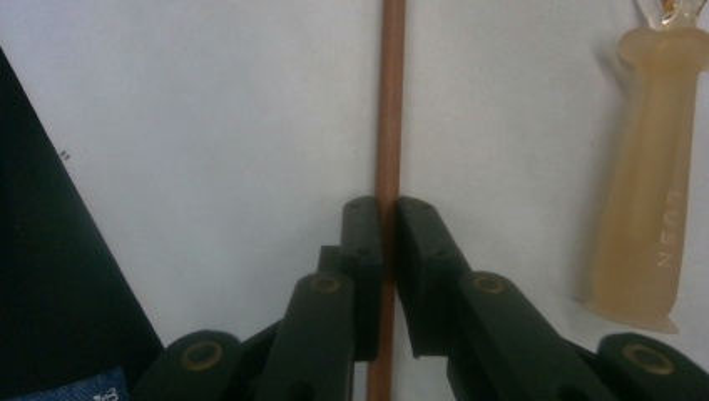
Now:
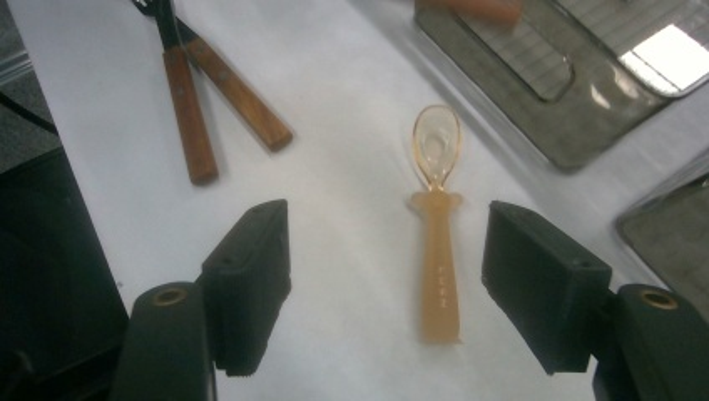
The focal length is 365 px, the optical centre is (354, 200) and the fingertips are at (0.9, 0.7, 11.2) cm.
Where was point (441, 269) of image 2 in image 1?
[672, 196]
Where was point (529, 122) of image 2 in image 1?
out of view
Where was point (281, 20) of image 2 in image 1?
out of view
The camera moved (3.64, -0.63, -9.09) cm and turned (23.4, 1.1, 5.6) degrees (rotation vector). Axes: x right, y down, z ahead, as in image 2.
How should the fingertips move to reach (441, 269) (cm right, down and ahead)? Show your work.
Match in image 1: (672, 196)
Lens distortion: small
With the camera's turn undone = (672, 196) rotated by (-23.4, -1.1, -5.6) degrees = (685, 318)
Parallax in x = 685 − 441 = 244 px
Pixels from centre = 685 − 354 = 331 px
Depth = (focal length × move right − pixels from centre × move ahead) ÷ parallax = (365 × 3.64 − 331 × (-9.09)) ÷ 244 = (1328.6 − (-3008.79)) ÷ 244 = 4337.39 ÷ 244 = 17.8 cm
Right of the camera = (x − centre x) × depth ÷ focal length = (441 − 354) × 17.8 ÷ 365 = 4.2 cm
Down from the camera = (y − centre y) × depth ÷ focal length = (269 − 200) × 17.8 ÷ 365 = 3.4 cm
From the fingertips = (right, down, depth) − fingertips = (4.2, 3.4, 17.8) − (0.9, 0.7, 11.2) = (3.3, 2.7, 6.6) cm
Between the fingers? no
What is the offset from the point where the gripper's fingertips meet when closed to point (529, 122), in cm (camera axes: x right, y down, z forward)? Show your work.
Match in image 1: out of view, so can't triangulate
Estimated depth ≈ 20.7 cm
Right of the camera = (x − centre x) × depth ÷ focal length = (529 − 354) × 20.7 ÷ 365 = 9.9 cm
Down from the camera = (y − centre y) × depth ÷ focal length = (122 − 200) × 20.7 ÷ 365 = -4.4 cm
From the fingertips = (right, down, depth) − fingertips = (9.9, -4.4, 20.7) − (0.9, 0.7, 11.2) = (9.0, -5.1, 9.5) cm
Between the fingers? no
